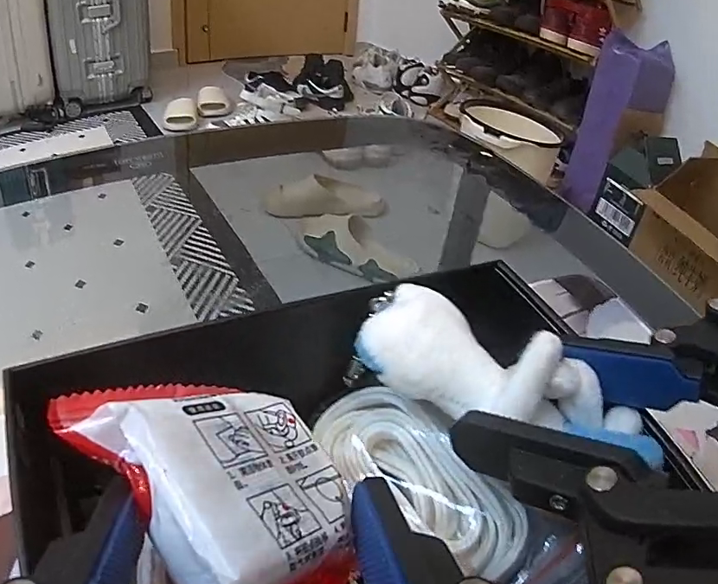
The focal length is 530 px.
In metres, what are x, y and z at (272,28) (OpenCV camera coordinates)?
(-0.353, -1.255, 2.284)

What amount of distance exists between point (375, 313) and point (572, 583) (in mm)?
101

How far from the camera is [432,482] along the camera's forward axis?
0.505 ft

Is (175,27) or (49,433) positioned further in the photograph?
(175,27)

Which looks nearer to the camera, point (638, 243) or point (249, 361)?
point (249, 361)

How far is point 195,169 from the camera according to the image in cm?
41.9

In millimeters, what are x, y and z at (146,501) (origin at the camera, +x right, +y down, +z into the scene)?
(-40, 40, 91)

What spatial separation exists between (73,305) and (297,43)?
2465mm

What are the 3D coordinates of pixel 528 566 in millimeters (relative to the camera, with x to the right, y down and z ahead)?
(54, 78, 138)

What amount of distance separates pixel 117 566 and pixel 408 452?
0.099 m

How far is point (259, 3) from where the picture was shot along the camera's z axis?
217.3 centimetres

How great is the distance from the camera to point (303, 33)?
238.2cm

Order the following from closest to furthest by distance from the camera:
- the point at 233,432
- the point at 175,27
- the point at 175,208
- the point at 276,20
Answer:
1. the point at 233,432
2. the point at 175,208
3. the point at 175,27
4. the point at 276,20

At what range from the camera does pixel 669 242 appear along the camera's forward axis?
3.832ft

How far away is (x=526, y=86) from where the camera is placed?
5.039 feet

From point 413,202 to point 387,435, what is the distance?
297 millimetres

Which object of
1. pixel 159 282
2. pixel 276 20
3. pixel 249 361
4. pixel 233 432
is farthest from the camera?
pixel 276 20

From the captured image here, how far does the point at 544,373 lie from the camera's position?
14.4 cm

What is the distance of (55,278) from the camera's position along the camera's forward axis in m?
0.279

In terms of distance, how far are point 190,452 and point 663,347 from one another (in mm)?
132

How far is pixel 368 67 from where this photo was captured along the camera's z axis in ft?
6.745

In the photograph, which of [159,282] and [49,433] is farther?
[159,282]

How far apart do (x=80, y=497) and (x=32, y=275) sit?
0.624 ft
